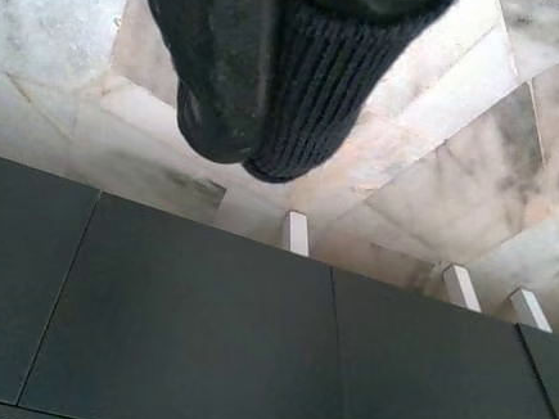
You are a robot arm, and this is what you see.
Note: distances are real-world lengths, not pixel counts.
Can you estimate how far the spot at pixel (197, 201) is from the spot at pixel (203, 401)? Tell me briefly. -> Roughly 472 mm in a straight line.
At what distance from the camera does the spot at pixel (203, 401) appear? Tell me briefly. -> Estimated at 518 mm.
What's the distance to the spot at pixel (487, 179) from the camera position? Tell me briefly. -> Approximately 917 mm.
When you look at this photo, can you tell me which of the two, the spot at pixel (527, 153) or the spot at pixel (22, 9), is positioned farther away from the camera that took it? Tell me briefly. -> The spot at pixel (527, 153) is further away.
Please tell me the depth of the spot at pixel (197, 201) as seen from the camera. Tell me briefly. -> Close to 935 mm.
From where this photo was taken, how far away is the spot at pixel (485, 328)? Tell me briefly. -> Maybe 830 mm.
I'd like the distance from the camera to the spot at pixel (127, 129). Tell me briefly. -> Estimated at 828 mm.
